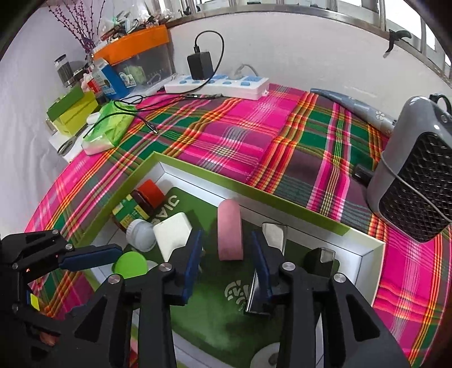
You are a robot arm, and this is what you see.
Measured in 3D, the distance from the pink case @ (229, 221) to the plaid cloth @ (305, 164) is 0.113 m.
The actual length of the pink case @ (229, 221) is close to 0.048 m.
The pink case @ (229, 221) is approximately 0.018 m in width.
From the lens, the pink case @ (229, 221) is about 0.130 m away.
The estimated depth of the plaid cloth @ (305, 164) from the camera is 0.179 m.
